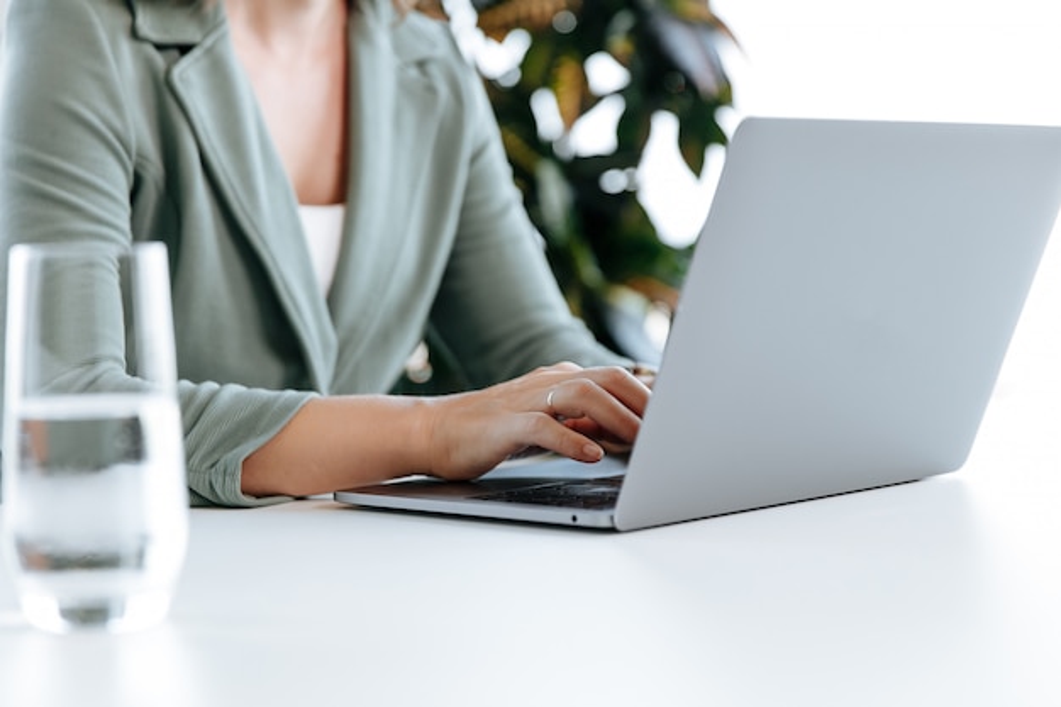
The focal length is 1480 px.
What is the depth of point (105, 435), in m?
0.58
